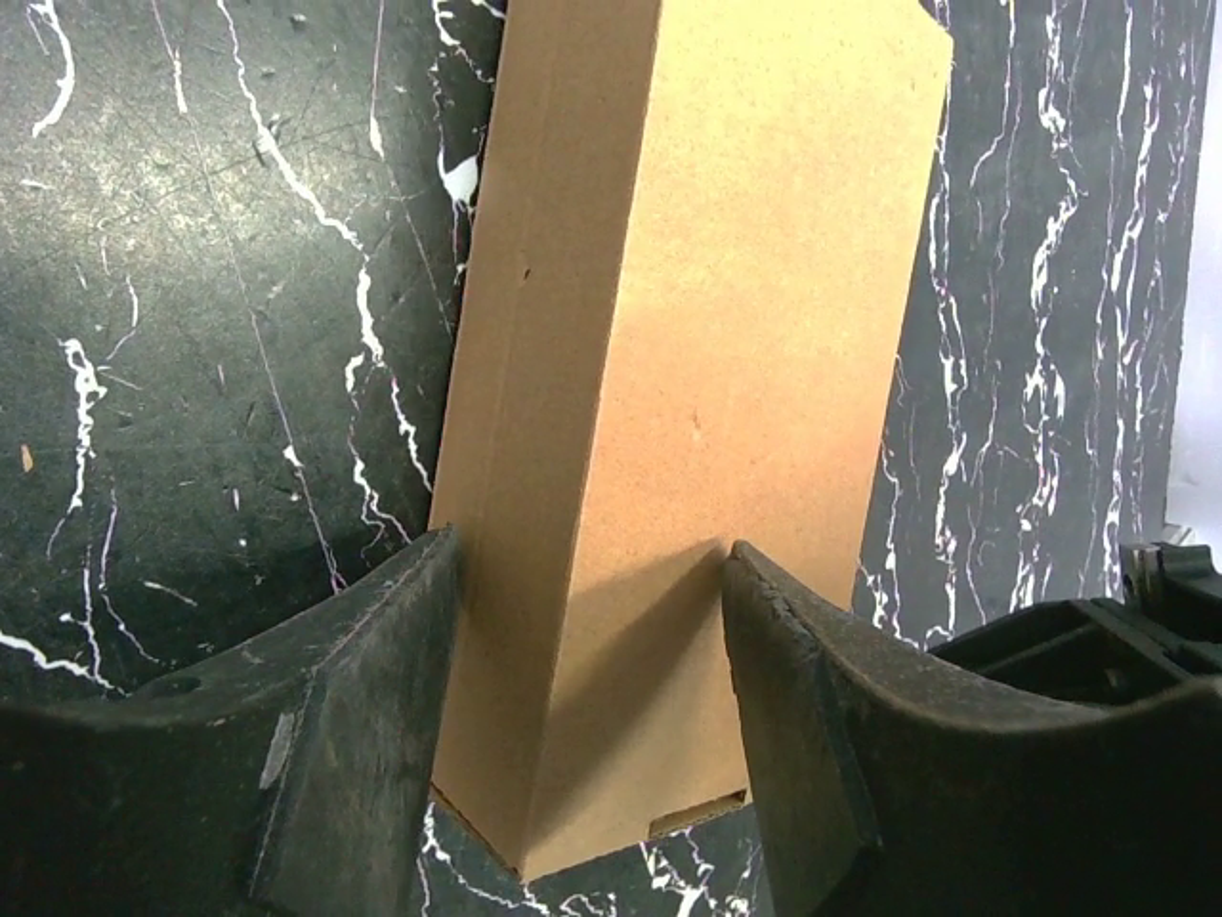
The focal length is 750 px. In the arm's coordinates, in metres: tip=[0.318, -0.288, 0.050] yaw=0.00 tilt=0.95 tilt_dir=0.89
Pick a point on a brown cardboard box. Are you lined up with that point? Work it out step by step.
Brown cardboard box: at (701, 191)
Going straight down, the gripper lands at: (588, 558)
Error right in the picture ≈ 0.012 m
Error up in the picture ≈ 0.069 m
Picture right, in the arm's axes = (cos(yaw), sin(yaw)) = (cos(0.00), sin(0.00)) = (1.000, 0.000)
Picture up, in the arm's axes = (-sin(yaw), cos(yaw)) = (0.000, 1.000)
Move = error right × picture right + error up × picture up = 0.012 × (1.000, 0.000) + 0.069 × (0.000, 1.000) = (0.012, 0.069) m
Goal = tip + move = (0.318, -0.288) + (0.012, 0.069) = (0.330, -0.219) m
Distance to move = √(0.012² + 0.069²) = 0.070 m
Lined up (within 0.02 m)? 0.070 ≥ 0.02, so no
